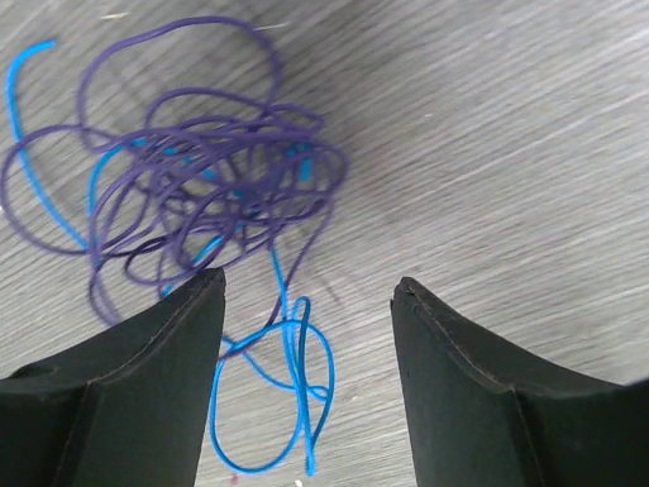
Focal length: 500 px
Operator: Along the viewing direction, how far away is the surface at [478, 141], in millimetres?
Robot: Looks like 153 millimeters.
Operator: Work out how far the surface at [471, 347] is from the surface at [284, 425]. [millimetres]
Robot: approx 168 millimeters
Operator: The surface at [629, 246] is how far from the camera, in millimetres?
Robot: I'd say 166 millimeters.
